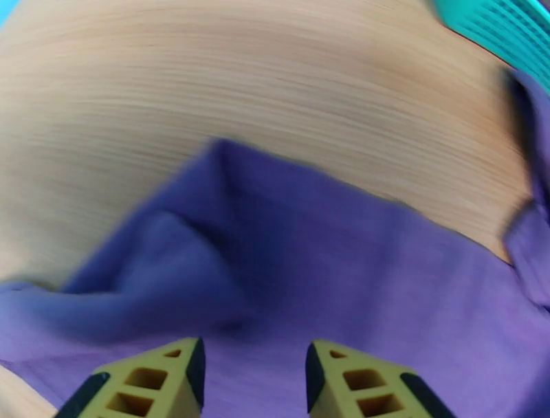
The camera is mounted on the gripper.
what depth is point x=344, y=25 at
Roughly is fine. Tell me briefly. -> Point x=344, y=25 appears at a camera distance of 0.17 meters.
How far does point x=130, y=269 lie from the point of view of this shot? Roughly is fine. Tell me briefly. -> Point x=130, y=269 is at a depth of 0.14 meters.
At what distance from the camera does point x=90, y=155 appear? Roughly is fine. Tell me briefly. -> Point x=90, y=155 lies at roughly 0.16 meters from the camera.
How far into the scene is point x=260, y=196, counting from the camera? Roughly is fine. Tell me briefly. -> The depth of point x=260, y=196 is 0.15 meters.
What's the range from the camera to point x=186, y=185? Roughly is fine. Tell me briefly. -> The estimated depth of point x=186, y=185 from the camera is 0.15 meters.
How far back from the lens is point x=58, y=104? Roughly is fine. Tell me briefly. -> Along the camera's viewing axis, point x=58, y=104 is 0.16 meters out.
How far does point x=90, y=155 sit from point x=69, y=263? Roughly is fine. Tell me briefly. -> The real-world distance between point x=69, y=263 and point x=90, y=155 is approximately 0.07 meters.
